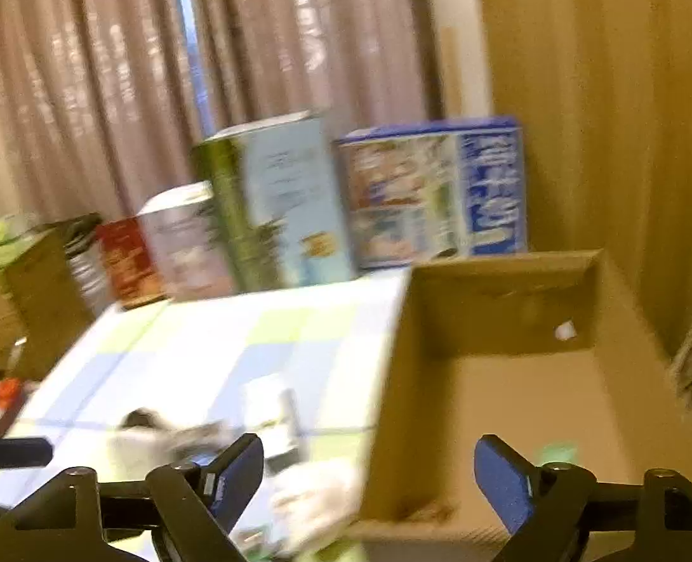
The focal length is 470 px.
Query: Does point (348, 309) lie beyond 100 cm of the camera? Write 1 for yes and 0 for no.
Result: 0
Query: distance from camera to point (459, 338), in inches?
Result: Somewhere near 21.1 in.
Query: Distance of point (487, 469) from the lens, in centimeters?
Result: Approximately 10.9 cm.
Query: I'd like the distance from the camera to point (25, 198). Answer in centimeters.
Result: Roughly 176.2 cm from the viewpoint.
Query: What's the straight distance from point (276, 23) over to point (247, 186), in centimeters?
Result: Close to 102.2 cm.
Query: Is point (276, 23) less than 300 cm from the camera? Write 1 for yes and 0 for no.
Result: 1
